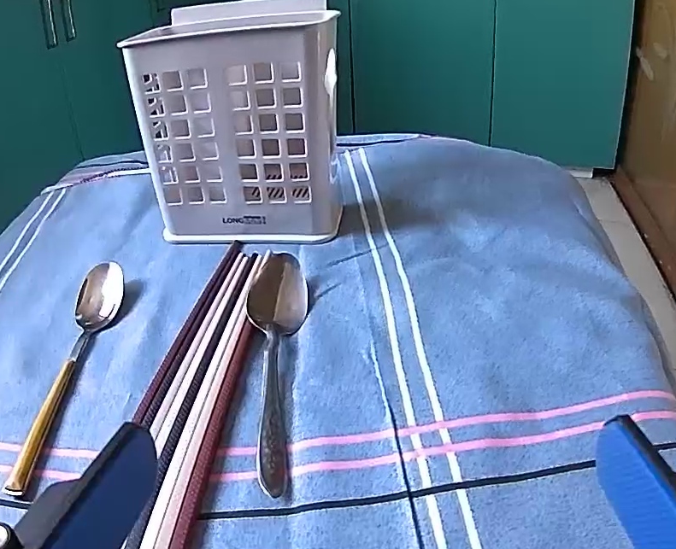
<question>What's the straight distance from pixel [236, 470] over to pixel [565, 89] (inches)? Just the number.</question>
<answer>59.9</answer>
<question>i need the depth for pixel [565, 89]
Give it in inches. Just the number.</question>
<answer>55.2</answer>
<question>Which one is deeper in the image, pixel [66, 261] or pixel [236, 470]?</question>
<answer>pixel [66, 261]</answer>
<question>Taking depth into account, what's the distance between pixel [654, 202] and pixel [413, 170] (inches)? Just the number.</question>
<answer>43.5</answer>
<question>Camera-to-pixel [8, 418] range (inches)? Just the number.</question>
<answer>10.0</answer>
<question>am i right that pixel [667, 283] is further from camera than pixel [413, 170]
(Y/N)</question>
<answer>Y</answer>
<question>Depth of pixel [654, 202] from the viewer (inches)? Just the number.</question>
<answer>48.2</answer>
